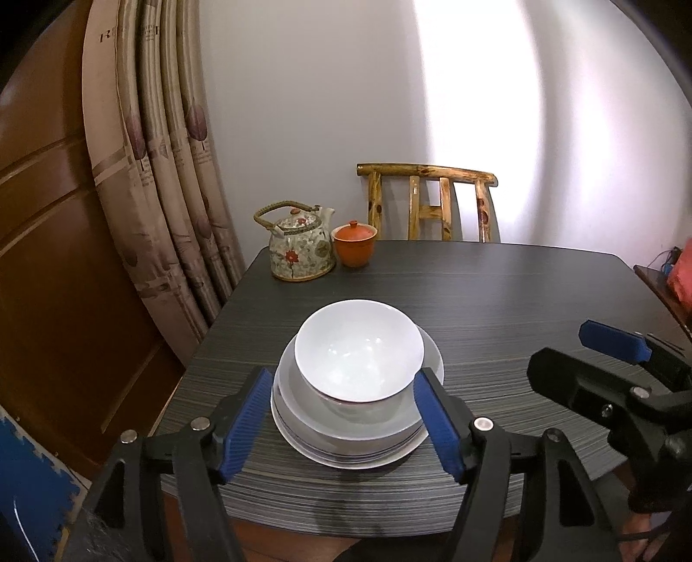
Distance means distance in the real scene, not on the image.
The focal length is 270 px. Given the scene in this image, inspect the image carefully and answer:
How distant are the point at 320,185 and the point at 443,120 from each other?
0.427 meters

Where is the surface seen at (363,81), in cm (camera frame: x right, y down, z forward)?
(6.0, -59.9, 55.9)

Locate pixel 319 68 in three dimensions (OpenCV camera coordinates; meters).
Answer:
(-0.063, -0.652, 0.549)

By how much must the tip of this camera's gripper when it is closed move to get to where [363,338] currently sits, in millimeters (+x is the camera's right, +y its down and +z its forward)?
(21, 3, 111)

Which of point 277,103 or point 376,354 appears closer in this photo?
point 376,354

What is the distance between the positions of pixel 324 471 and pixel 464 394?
184mm

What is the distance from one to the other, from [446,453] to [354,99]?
31.60 inches

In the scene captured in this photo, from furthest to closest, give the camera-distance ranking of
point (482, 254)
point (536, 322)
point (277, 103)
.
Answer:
1. point (277, 103)
2. point (482, 254)
3. point (536, 322)

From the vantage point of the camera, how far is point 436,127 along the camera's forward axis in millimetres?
601

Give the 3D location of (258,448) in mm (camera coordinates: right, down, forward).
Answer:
(-91, 165, 246)

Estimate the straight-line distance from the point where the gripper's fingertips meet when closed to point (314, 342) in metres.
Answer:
0.110

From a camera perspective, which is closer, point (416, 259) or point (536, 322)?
point (536, 322)

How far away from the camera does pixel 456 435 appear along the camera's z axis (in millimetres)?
69

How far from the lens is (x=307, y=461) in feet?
0.767

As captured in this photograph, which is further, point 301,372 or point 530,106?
point 530,106

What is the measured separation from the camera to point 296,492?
0.205 metres

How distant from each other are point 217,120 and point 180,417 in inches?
34.23

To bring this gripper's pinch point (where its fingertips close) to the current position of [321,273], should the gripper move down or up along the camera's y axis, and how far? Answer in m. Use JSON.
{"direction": "up", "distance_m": 0.081}

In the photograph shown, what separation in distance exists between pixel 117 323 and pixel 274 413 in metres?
0.744

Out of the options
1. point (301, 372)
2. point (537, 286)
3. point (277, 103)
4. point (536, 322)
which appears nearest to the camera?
point (301, 372)

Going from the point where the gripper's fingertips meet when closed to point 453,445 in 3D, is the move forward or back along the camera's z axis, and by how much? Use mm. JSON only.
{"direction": "back", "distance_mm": 63}

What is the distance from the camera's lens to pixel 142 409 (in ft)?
2.275

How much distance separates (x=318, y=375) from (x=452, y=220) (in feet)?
2.399

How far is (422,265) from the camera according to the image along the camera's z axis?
524 mm

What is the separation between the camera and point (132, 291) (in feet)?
2.211

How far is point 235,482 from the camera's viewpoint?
0.211m

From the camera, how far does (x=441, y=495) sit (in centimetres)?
18.9
